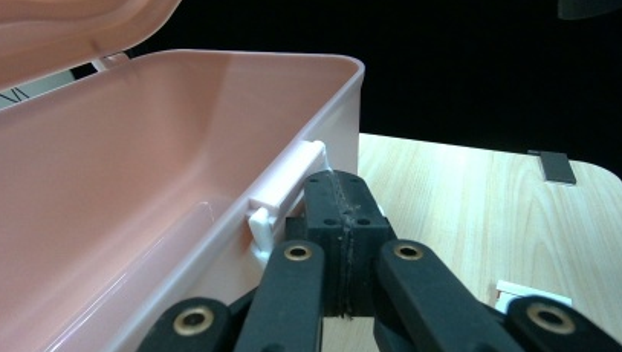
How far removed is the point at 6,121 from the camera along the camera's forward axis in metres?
0.171

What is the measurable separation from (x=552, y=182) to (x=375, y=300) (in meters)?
0.275

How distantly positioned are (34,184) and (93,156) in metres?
0.036

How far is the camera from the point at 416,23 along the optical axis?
0.676m

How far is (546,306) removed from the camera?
0.055m

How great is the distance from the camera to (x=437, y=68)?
2.292ft

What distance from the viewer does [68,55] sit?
0.187 metres

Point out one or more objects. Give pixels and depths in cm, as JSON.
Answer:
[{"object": "latch", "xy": [288, 195], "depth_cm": 8.3}]

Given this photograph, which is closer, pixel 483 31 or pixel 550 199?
pixel 550 199

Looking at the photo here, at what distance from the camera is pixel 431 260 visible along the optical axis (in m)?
0.066

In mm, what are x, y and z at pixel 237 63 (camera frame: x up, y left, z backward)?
(74, 48, -217)

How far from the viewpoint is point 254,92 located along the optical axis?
8.81 inches

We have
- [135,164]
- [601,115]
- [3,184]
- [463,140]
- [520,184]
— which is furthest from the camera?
[463,140]

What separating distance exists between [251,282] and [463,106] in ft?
2.422

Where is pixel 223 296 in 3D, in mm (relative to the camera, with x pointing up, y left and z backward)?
(-29, 21, -79)

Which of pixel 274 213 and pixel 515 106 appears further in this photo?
pixel 515 106

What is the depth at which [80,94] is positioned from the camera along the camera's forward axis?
20.0 centimetres

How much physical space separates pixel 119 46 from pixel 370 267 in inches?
8.56
